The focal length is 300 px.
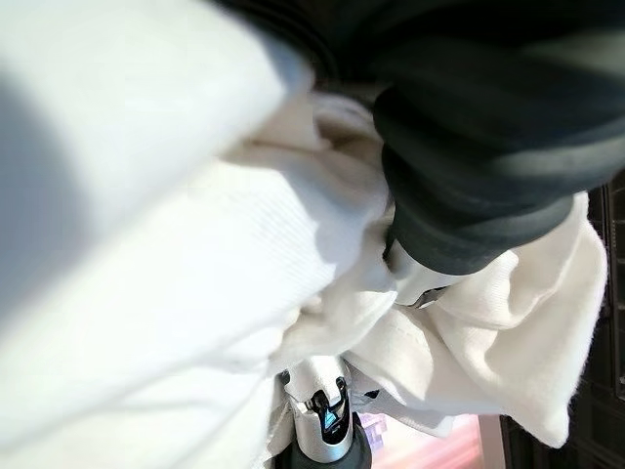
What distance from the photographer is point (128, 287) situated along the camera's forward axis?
6.0 centimetres

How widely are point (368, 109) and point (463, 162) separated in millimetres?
25

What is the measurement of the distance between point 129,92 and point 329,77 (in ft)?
0.128

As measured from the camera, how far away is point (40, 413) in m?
0.061

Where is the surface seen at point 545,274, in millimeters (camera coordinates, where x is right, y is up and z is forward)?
(71, -7, 97)

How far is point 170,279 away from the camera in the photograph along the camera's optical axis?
64 mm

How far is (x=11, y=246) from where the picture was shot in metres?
0.052

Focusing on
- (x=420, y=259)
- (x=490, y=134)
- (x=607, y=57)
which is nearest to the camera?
(x=607, y=57)

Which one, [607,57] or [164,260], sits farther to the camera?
[164,260]

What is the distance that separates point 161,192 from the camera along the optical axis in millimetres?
61

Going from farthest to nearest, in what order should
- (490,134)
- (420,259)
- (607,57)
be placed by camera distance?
(420,259), (490,134), (607,57)

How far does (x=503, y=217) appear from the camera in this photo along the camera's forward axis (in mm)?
71

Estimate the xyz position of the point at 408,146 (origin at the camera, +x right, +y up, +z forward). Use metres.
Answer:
(0.018, 0.022, 0.063)

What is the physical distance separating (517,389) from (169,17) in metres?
0.132

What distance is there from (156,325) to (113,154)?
0.114ft

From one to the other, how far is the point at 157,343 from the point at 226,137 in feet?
0.150

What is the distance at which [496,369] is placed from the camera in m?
0.106

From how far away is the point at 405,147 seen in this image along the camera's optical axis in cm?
6.3

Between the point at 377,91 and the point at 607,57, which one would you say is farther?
the point at 377,91

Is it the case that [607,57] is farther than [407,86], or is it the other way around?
[407,86]

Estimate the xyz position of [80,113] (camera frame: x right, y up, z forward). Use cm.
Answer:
(-4.0, 2.3, 5.1)

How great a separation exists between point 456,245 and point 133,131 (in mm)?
72

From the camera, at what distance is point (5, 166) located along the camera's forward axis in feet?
0.149
